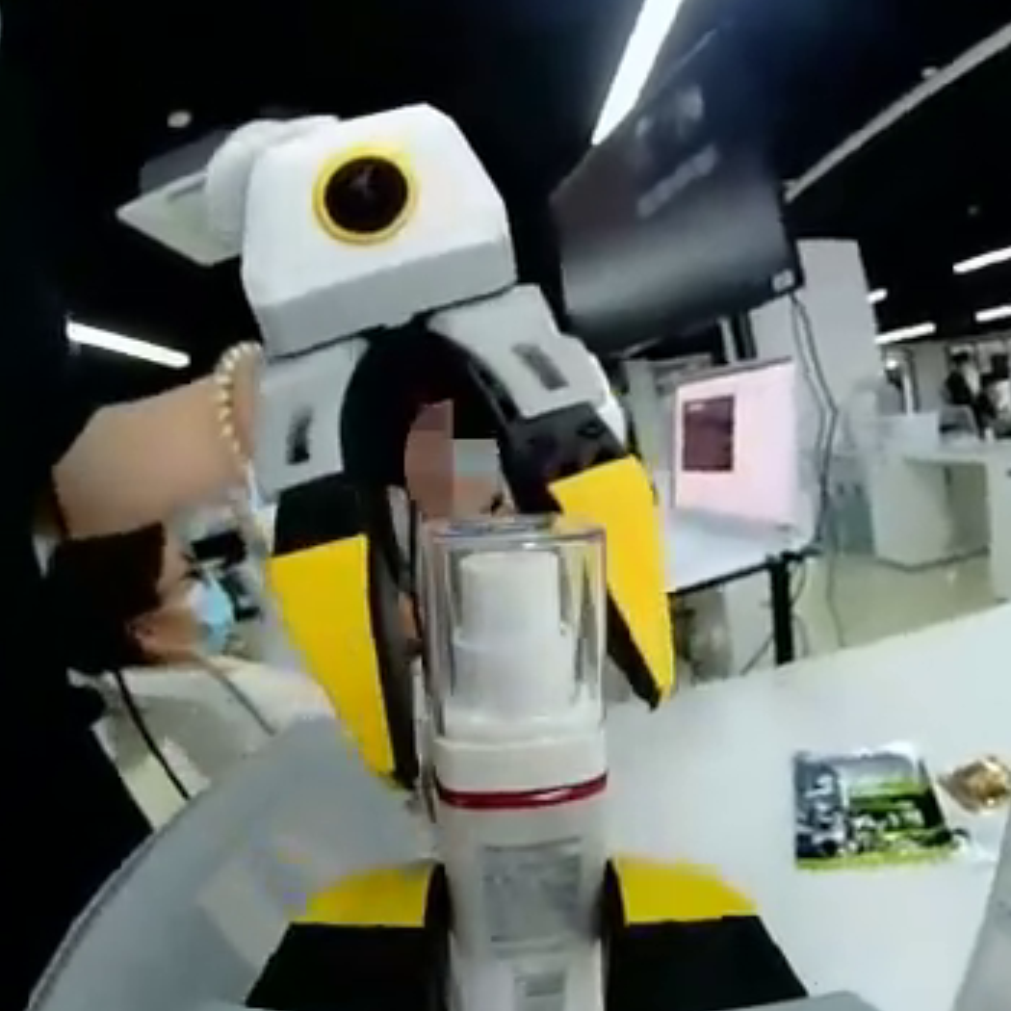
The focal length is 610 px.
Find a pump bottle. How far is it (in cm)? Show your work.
Location: (521, 781)
Opposite edges: (431, 795), (604, 792)
Apparent size = √((604 − 431)² + (795 − 792)²) = 173 px
Physical size ≈ 2.7 cm
Distance from the camera = focal length × physical size ÷ apparent size = 610 × 2.7 ÷ 173 = 9.5 cm
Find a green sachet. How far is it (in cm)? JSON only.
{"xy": [862, 801], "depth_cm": 40.6}
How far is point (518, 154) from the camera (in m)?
2.598
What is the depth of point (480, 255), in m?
0.153
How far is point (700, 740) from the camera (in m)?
0.574
